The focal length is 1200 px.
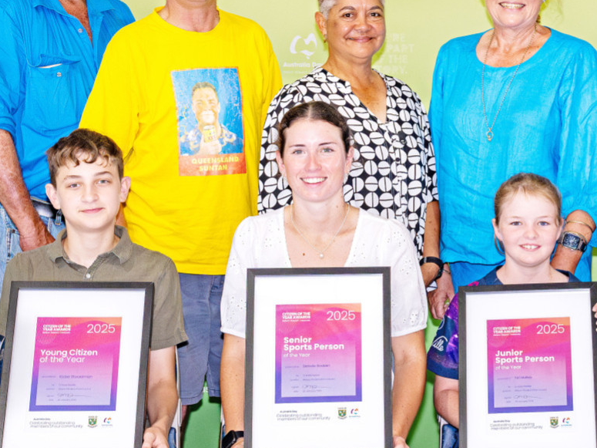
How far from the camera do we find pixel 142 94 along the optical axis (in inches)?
149

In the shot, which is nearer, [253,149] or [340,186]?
[340,186]

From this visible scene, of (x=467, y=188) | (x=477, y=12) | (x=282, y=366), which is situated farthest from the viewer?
(x=477, y=12)

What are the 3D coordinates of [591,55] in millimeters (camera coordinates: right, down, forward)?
(905, -524, 3654)

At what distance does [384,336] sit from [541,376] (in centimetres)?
43

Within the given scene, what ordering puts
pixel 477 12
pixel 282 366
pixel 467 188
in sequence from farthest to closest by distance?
pixel 477 12 > pixel 467 188 > pixel 282 366

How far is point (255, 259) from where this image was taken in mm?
3340

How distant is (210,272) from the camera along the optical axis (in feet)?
12.4

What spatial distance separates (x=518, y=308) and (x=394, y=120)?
83 cm

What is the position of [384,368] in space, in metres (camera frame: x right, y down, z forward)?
(0.23, 0.38, 3.12)

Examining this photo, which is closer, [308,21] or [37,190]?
[37,190]

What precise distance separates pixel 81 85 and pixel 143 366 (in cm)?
130

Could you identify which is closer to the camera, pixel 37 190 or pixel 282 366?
pixel 282 366

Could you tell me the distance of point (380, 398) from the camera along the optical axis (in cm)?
311

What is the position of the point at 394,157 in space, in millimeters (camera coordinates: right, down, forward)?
(296, -203, 3674)

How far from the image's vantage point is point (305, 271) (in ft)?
10.5

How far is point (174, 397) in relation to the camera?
3.36 metres

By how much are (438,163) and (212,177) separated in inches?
28.1

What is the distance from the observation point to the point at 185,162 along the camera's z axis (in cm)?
380

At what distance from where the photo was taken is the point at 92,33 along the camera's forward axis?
14.1 ft

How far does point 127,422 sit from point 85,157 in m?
0.72

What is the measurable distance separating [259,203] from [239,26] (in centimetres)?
68

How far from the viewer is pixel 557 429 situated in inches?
121
